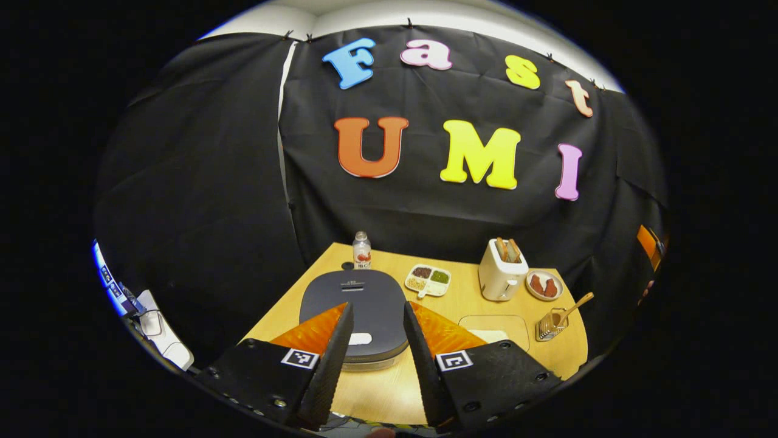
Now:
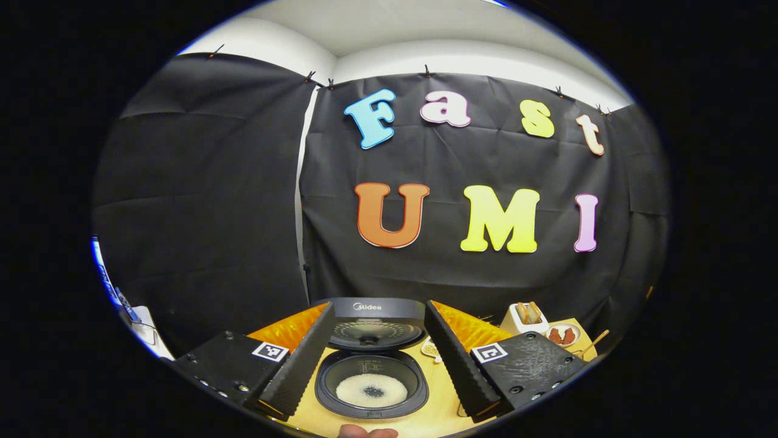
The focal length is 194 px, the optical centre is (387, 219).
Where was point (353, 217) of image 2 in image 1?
[333, 151]
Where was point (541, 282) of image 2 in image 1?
[522, 222]
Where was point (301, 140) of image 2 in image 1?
[280, 88]
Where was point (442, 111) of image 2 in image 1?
[423, 55]
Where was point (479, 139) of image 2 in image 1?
[460, 81]
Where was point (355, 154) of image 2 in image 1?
[334, 94]
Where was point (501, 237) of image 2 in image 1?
[480, 170]
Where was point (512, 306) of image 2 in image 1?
[491, 242]
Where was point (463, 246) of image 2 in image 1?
[442, 175]
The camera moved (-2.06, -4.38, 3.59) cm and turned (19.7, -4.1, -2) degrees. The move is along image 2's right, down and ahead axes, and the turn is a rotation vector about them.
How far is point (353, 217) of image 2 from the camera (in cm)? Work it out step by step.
Same point in image 1: (333, 151)
Lens distortion: too large to triangulate
Depth by eye ≈ 85.9 cm
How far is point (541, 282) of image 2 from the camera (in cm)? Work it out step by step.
Same point in image 1: (522, 222)
Lens distortion: too large to triangulate
Depth by eye ≈ 64.2 cm
